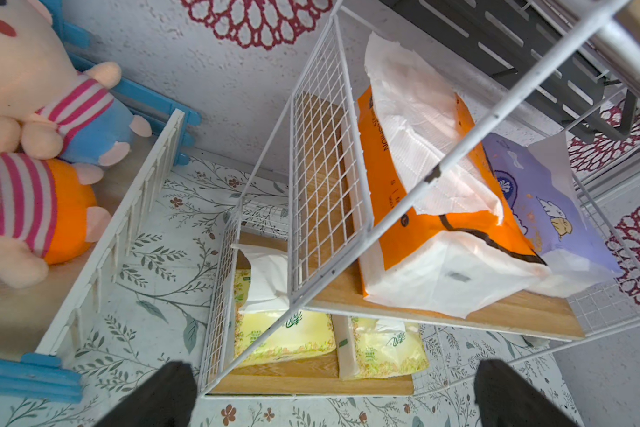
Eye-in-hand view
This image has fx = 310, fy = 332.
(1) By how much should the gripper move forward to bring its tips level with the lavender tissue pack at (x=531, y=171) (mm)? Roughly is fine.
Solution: 209 mm
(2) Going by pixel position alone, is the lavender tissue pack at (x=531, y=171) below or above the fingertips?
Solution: above
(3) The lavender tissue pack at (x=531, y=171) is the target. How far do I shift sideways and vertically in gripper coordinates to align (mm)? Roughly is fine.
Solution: right by 176 mm and down by 22 mm
